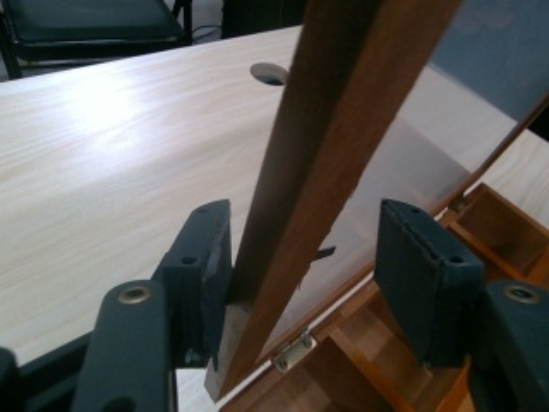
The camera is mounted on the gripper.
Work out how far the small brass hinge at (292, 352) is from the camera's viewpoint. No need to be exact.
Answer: 0.18 m
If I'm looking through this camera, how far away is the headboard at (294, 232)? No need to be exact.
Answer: not found
